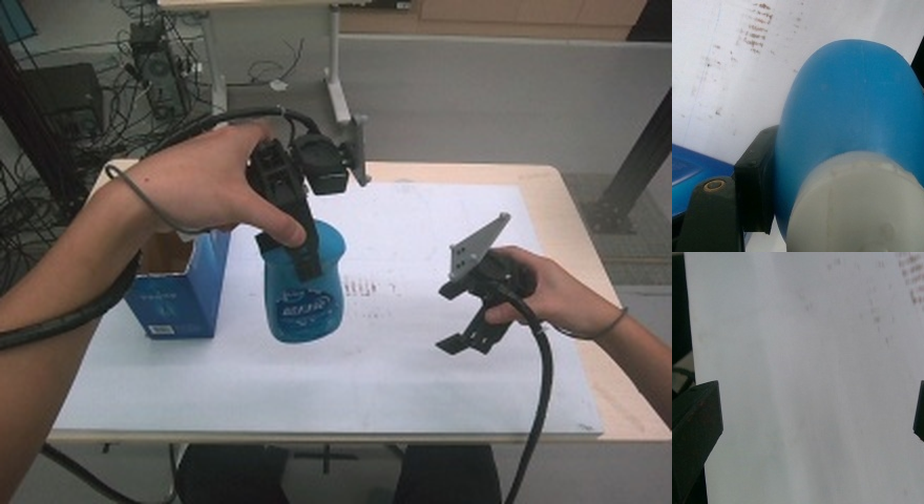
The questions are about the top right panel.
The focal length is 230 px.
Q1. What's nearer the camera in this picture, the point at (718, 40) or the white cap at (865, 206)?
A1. the white cap at (865, 206)

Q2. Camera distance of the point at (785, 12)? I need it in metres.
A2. 0.346 metres

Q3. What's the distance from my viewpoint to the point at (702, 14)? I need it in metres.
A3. 0.364 metres

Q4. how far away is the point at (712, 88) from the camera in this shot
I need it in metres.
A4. 0.380 metres

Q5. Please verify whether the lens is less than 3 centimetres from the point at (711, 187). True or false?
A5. false

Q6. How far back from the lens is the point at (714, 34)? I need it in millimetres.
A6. 366 millimetres

